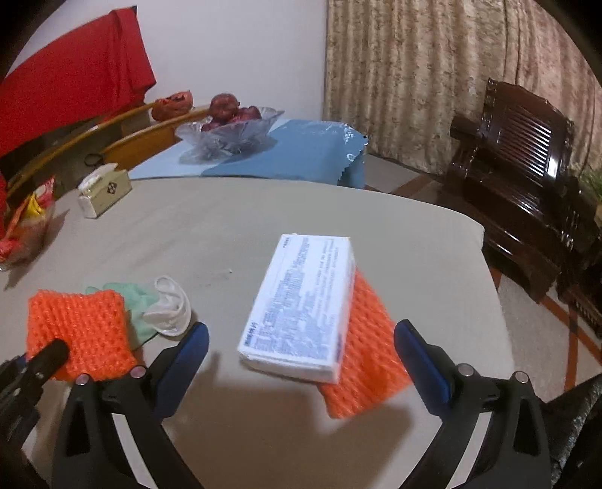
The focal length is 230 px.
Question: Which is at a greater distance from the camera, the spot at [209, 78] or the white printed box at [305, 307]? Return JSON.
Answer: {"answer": "spot at [209, 78]"}

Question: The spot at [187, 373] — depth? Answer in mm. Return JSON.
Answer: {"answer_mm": 81}

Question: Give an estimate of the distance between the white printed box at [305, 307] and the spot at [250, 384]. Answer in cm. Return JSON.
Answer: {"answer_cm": 7}

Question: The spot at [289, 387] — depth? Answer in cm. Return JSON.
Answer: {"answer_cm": 14}

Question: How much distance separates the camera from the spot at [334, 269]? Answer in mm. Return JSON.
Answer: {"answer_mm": 151}

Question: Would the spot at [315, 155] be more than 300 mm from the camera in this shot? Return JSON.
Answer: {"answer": true}

